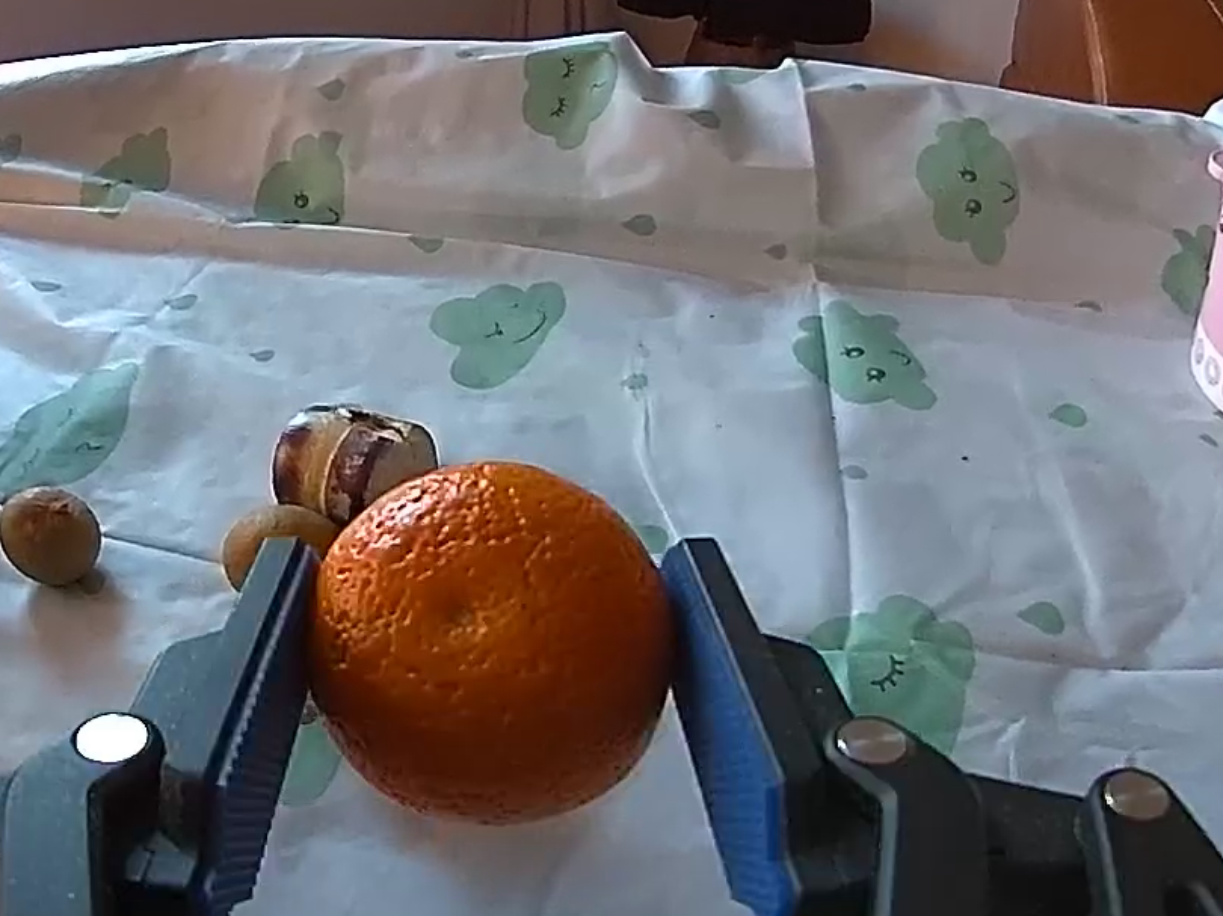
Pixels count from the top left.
**Question:** What's the camera's distance to the large orange? A rough figure will do.
**Answer:** Somewhere near 96 mm.

**Question:** Is the large orange's width under 90 mm?
**Answer:** yes

